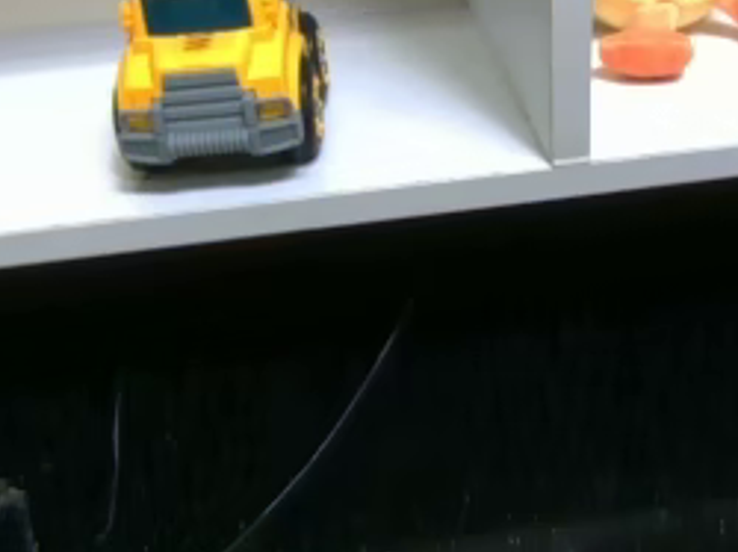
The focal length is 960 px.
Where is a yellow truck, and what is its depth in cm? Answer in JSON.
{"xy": [219, 90], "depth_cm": 29.0}
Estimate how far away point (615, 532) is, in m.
0.293
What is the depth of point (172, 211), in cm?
29.9
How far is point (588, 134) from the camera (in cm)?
30.2
